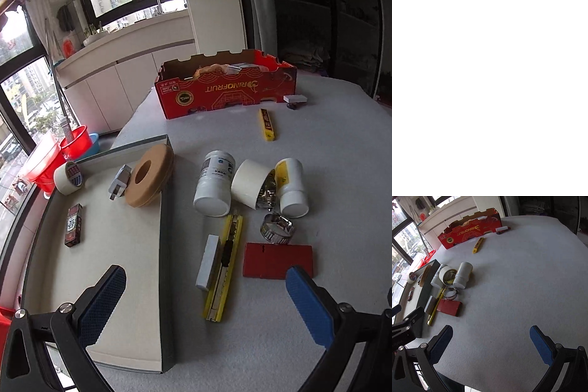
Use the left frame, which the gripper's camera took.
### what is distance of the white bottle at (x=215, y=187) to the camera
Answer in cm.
The depth is 18.9 centimeters.

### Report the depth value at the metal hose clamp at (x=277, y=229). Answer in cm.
Looks like 17.4 centimeters.

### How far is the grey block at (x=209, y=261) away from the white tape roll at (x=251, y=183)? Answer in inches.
3.2 inches or so.

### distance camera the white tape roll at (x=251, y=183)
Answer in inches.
Somewhere near 7.0 inches.

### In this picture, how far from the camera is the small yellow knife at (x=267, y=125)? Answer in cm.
Looks like 28.5 centimeters.

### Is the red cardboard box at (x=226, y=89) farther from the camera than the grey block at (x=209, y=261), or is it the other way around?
It's the red cardboard box.

